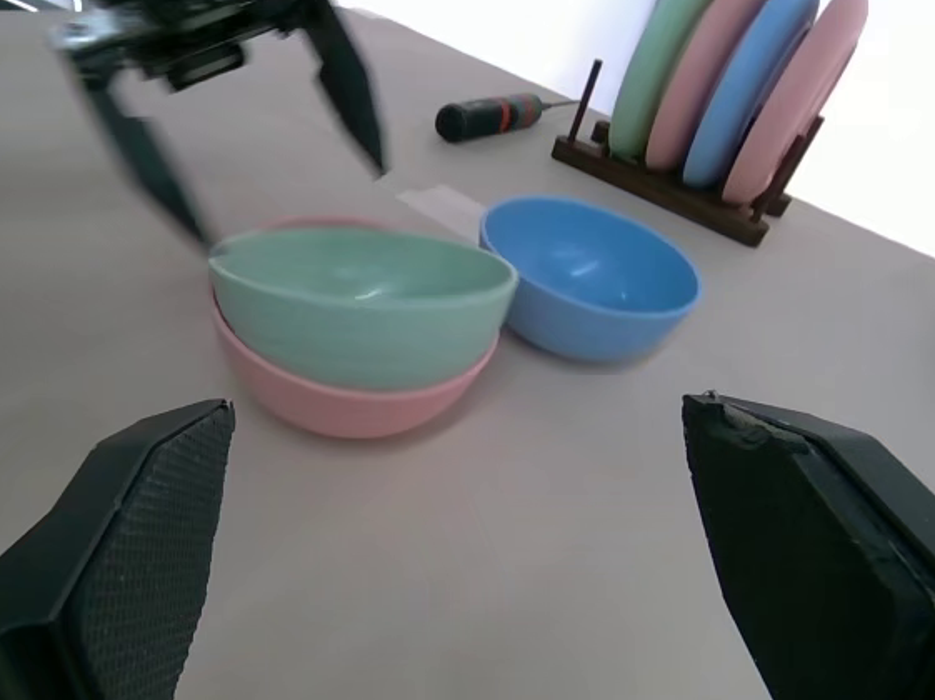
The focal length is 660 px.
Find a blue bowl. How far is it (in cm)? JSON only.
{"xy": [594, 279], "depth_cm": 43.1}
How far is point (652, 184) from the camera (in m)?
0.613
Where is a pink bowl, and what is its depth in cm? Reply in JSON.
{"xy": [352, 400], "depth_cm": 26.5}
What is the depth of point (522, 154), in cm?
64.6
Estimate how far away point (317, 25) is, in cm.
27.0
